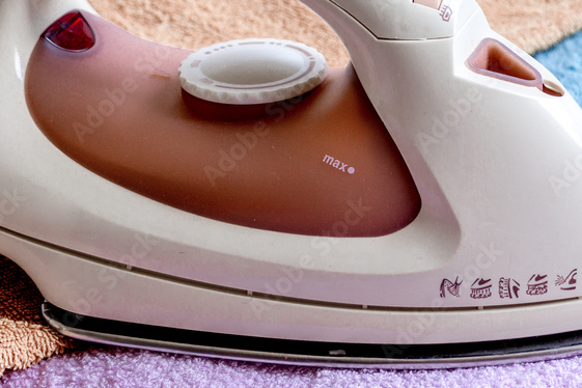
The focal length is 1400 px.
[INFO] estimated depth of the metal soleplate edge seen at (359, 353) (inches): 18.8
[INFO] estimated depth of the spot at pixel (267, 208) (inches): 18.8
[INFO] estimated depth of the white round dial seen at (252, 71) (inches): 19.6
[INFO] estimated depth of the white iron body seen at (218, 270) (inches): 18.8
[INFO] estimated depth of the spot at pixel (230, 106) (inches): 19.2
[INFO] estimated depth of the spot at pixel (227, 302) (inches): 18.9
